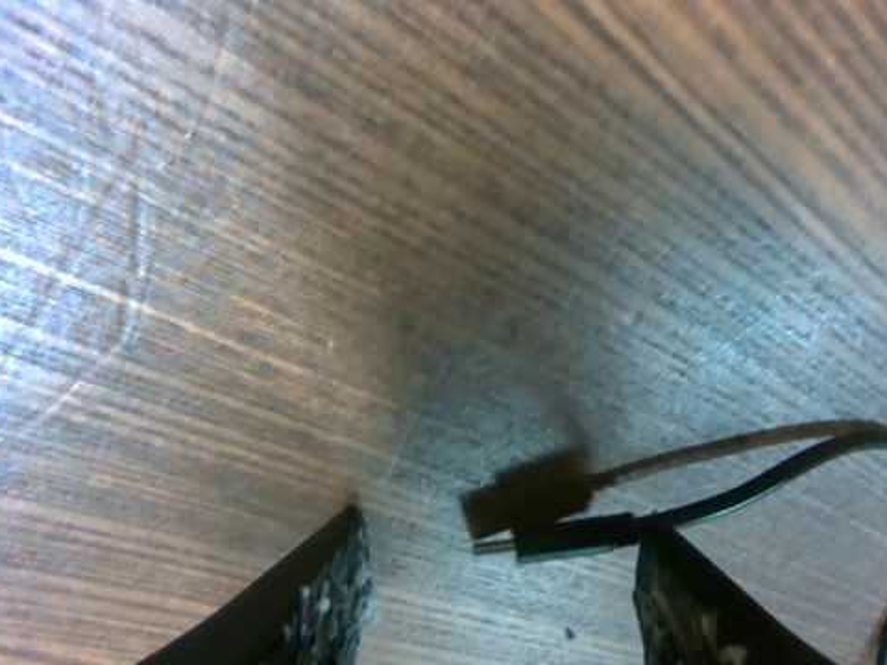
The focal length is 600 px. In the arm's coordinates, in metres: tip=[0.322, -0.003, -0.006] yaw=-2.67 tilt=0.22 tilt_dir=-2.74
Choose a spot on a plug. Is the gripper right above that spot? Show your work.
Plug: at (557, 538)
Spot straight below the gripper: (495, 511)
Gap right in the picture ≈ 0.010 m
Gap up in the picture ≈ -0.005 m
Picture right, in the arm's axes = (cos(yaw), sin(yaw)) = (cos(-2.67), sin(-2.67)) = (-0.891, -0.454)
Picture up, in the arm's axes = (-sin(yaw), cos(yaw)) = (0.454, -0.891)
Move = gap right * picture right + gap up * picture up = 0.010 * (-0.891, -0.454) + (-0.005) * (0.454, -0.891) = (-0.011, 0.000) m
Target = tip + move = (0.322, -0.003) + (-0.011, 0.000) = (0.311, -0.003) m
Distance to move = sqrt((-0.011)^2 + 0.000^2) = 0.011 m
Lined up (within 0.02 m)? 0.011 < 0.02, so yes
